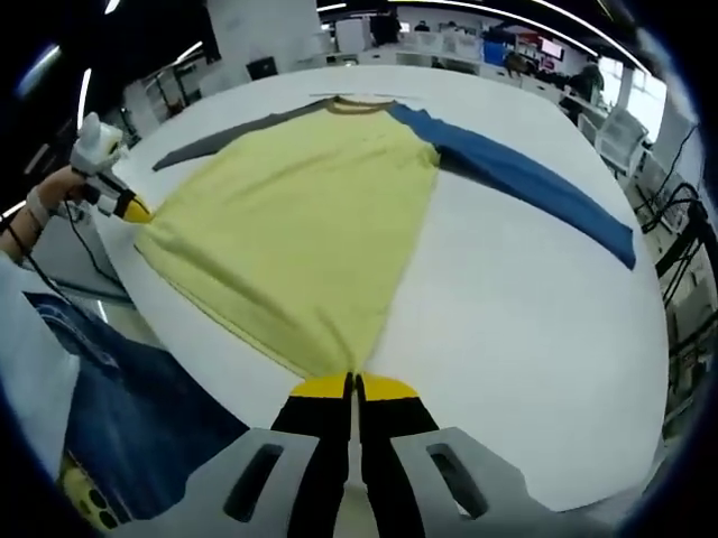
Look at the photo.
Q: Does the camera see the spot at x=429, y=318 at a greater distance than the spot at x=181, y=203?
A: nope
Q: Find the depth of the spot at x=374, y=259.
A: 0.170 meters
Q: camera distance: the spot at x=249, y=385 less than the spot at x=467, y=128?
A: yep
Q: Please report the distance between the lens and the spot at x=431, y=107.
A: 0.361 meters
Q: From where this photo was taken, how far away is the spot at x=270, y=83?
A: 0.797 meters
